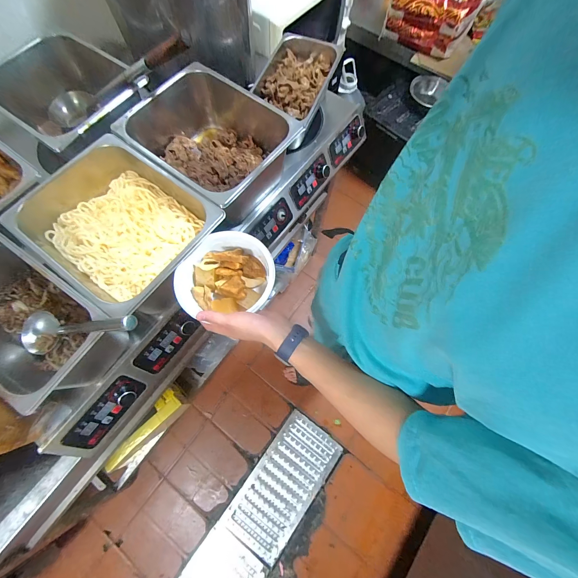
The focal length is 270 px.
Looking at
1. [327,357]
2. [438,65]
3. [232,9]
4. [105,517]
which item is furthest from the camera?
[438,65]

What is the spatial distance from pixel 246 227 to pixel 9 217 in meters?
0.438

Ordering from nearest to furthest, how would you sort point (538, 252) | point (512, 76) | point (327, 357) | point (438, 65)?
point (538, 252) < point (512, 76) < point (327, 357) < point (438, 65)

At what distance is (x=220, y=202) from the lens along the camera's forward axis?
0.507 meters

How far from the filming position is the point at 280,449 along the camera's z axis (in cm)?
134.8

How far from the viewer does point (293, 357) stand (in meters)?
0.395

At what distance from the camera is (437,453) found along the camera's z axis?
0.265m

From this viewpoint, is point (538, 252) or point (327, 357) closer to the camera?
point (538, 252)

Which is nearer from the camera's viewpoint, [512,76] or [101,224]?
[512,76]

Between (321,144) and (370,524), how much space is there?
1626 mm

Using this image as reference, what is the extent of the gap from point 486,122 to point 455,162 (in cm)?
2.9

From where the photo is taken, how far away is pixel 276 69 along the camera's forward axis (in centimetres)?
77.2

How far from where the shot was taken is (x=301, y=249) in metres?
1.294

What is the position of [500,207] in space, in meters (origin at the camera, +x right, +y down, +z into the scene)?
(0.137, -0.053, 0.178)

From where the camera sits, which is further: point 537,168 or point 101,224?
point 101,224

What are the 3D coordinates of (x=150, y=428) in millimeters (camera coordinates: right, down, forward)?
(-551, 552, 1049)

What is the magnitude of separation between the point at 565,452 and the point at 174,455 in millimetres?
1506

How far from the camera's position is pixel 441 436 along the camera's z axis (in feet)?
0.878

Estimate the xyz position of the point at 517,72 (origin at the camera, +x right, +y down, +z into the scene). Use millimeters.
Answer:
(144, -137, 174)

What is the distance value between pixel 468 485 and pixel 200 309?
0.426m

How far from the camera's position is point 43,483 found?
0.586 meters

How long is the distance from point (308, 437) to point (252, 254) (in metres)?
1.182

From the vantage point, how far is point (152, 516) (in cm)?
122.0
